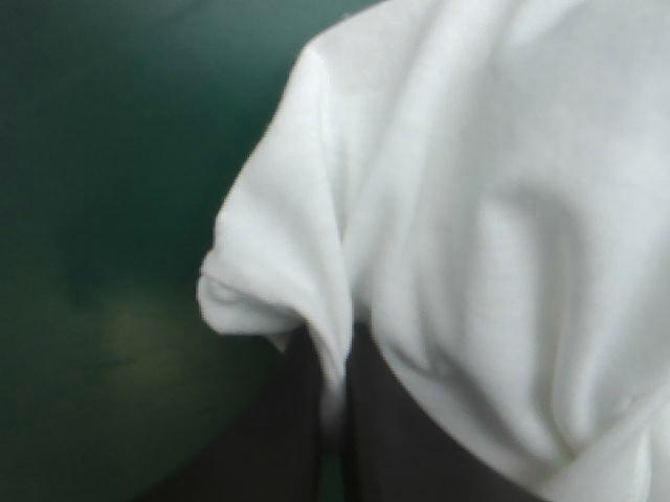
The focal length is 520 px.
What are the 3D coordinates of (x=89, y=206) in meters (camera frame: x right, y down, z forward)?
(-0.052, -0.004, 0.113)

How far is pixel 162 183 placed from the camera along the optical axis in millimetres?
113

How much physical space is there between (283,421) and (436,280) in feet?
0.166

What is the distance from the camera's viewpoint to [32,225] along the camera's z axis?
113mm

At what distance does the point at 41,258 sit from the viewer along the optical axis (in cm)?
11.5

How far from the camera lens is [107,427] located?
127 mm

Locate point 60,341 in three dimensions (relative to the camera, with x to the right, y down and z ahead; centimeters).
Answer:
(-6.2, 2.7, 12.0)

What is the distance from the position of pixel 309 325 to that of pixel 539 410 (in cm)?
5.5

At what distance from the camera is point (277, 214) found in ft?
0.351

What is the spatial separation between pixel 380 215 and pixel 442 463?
0.189 feet

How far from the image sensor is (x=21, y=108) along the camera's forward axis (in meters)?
0.107

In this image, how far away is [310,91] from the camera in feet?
0.352

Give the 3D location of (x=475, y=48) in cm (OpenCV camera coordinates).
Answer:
(3.0, -3.7, 10.9)

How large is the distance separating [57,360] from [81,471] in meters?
0.030

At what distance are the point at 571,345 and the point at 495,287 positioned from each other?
20 mm

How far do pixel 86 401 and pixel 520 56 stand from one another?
0.126 meters

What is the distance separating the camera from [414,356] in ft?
0.380

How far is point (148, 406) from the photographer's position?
12.6cm
